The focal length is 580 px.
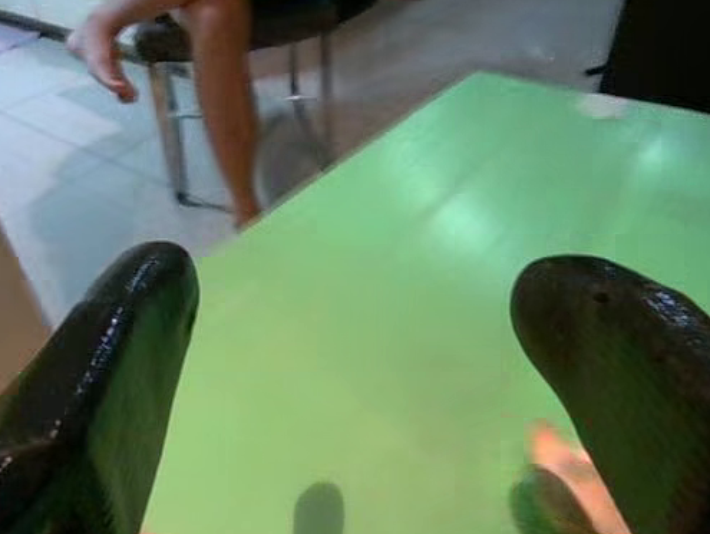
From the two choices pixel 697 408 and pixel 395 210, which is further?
pixel 395 210

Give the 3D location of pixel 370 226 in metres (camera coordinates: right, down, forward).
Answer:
(0.009, -0.024, 0.334)

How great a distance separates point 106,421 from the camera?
6.3 centimetres

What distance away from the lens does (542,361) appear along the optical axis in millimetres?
100

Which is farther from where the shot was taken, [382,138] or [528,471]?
[382,138]

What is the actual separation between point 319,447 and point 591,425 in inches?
5.78

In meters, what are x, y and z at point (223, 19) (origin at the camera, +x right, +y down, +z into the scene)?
(-0.208, -0.390, 0.889)

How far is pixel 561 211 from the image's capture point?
0.351 metres

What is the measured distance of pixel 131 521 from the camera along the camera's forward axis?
0.243 ft

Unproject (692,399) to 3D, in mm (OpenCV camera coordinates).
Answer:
(37, 15, 66)

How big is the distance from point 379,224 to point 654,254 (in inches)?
5.84

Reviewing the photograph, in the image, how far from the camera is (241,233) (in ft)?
1.061

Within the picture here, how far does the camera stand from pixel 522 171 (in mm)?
386

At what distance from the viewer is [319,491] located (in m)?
0.205

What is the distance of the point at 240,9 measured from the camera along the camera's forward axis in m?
0.902

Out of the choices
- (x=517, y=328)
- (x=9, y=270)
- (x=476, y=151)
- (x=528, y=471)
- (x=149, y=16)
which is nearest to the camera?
(x=517, y=328)

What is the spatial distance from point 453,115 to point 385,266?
19.6cm

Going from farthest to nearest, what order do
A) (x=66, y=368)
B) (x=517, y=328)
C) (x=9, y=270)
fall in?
(x=9, y=270) → (x=517, y=328) → (x=66, y=368)

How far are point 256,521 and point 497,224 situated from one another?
21.4 centimetres

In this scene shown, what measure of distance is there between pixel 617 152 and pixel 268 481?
1.091ft

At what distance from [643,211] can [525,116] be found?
13.4cm

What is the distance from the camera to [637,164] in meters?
0.399
